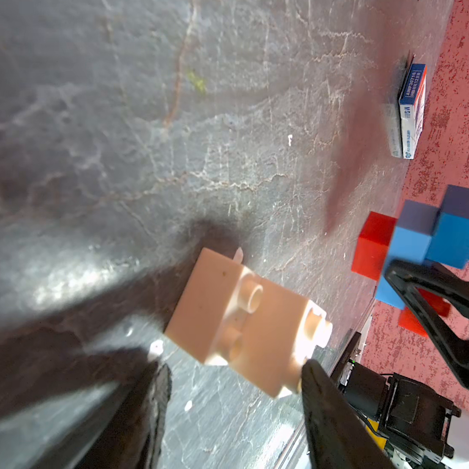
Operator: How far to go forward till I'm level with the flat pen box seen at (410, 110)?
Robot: 29.7 cm
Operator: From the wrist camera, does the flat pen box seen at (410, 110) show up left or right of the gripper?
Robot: right
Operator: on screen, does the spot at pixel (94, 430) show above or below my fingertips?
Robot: below
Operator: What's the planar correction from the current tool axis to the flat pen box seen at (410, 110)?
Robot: 21.4 cm right, 3.7 cm up
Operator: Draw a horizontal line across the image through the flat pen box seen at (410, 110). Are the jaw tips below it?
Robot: yes
